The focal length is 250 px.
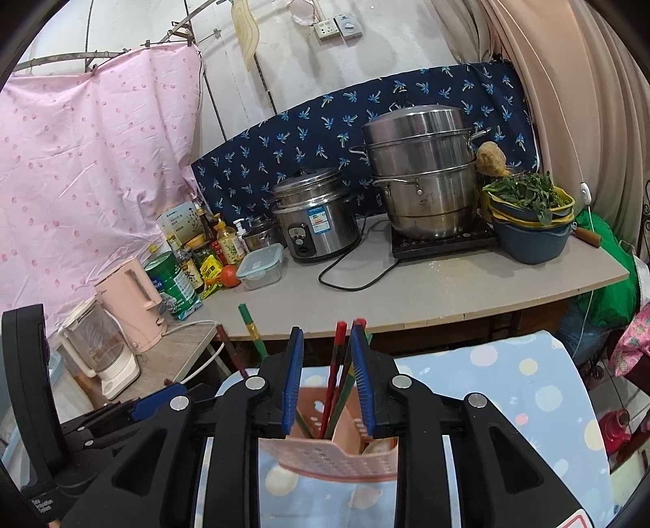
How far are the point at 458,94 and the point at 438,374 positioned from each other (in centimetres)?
89.7

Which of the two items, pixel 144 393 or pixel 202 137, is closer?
pixel 144 393

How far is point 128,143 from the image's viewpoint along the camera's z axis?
0.660m

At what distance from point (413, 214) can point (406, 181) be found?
0.086m

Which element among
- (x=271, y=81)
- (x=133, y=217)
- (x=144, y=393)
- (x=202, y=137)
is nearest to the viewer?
(x=144, y=393)

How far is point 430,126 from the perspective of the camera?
0.435 m

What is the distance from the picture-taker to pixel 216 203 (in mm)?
1087

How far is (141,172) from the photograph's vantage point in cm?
74.4

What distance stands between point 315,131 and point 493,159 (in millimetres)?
617

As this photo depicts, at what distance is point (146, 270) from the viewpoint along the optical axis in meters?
0.644

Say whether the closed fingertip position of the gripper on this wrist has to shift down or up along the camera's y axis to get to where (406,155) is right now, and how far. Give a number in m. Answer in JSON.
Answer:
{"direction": "up", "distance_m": 0.295}

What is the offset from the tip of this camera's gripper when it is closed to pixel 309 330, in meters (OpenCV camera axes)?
(-0.036, 0.080, 0.377)

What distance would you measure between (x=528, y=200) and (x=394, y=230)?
0.394 metres

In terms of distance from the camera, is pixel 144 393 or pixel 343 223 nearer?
pixel 144 393

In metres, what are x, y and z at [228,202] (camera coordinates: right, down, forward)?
(-0.459, -0.331, 1.088)

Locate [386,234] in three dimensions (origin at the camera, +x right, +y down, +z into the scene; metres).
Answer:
(0.200, -0.131, 0.829)

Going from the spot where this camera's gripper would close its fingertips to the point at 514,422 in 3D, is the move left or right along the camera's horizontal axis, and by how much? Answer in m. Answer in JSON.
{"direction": "right", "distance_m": 0.249}

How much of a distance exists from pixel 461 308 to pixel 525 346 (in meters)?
0.145

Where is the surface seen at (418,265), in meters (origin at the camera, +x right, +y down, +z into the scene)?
(0.224, -0.018, 0.590)

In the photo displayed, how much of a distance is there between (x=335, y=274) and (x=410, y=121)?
432 mm

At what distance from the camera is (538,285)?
0.377 m

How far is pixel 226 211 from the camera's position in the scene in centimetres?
110.3

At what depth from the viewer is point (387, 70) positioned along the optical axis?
73.5 centimetres

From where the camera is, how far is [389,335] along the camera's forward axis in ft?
1.669

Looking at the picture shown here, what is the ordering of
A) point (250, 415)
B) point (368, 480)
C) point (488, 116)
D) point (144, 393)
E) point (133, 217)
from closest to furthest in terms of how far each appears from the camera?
point (250, 415) → point (368, 480) → point (144, 393) → point (488, 116) → point (133, 217)

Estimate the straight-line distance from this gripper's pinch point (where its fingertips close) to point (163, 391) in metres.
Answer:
0.156

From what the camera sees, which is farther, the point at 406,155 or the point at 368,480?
the point at 406,155
